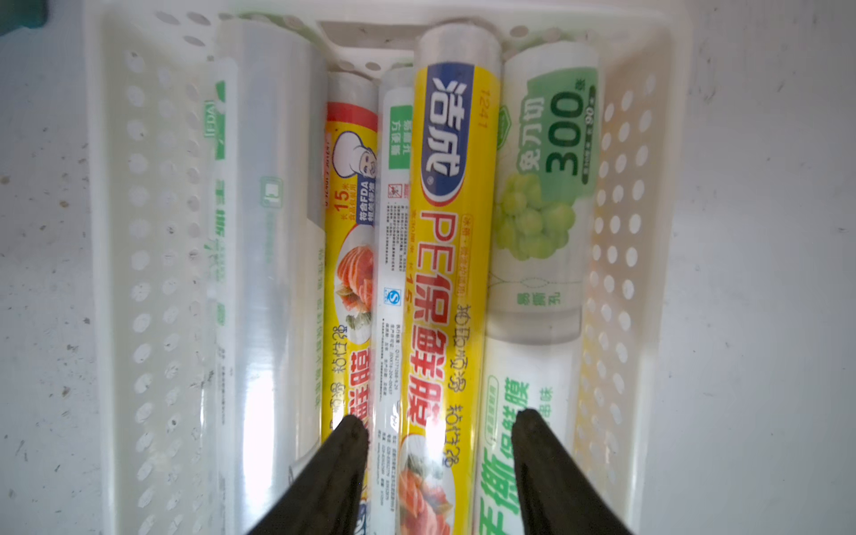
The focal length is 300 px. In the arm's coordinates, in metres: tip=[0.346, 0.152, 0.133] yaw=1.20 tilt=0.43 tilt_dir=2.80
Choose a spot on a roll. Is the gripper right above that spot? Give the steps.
Roll: at (456, 88)
Where the gripper would land: (433, 377)
Gap right in the picture ≈ 0.008 m
Gap up in the picture ≈ 0.122 m
Picture right, in the arm's axes = (cos(yaw), sin(yaw)) = (cos(1.20), sin(1.20)) = (0.362, 0.932)
Picture up, in the arm's axes = (-sin(yaw), cos(yaw)) = (-0.932, 0.362)
Move = gap right * picture right + gap up * picture up = 0.008 * (0.362, 0.932) + 0.122 * (-0.932, 0.362) = (-0.111, 0.052) m
Goal = tip + move = (0.346, 0.152) + (-0.111, 0.052) = (0.235, 0.204) m
Distance to move = sqrt((-0.111)^2 + 0.052^2) = 0.123 m
Lined up (within 0.02 m)? 0.123 >= 0.02, so no
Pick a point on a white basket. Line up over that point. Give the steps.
White basket: at (150, 41)
Where the gripper would land: (433, 377)
Gap right in the picture ≈ -0.137 m
Gap up in the picture ≈ 0.146 m
Picture right, in the arm's axes = (cos(yaw), sin(yaw)) = (cos(1.20), sin(1.20)) = (0.362, 0.932)
Picture up, in the arm's axes = (-sin(yaw), cos(yaw)) = (-0.932, 0.362)
Move = gap right * picture right + gap up * picture up = -0.137 * (0.362, 0.932) + 0.146 * (-0.932, 0.362) = (-0.186, -0.075) m
Goal = tip + move = (0.346, 0.152) + (-0.186, -0.075) = (0.160, 0.077) m
Distance to move = sqrt((-0.186)^2 + (-0.075)^2) = 0.201 m
Lined up to begin with (within 0.02 m)? 0.201 >= 0.02, so no
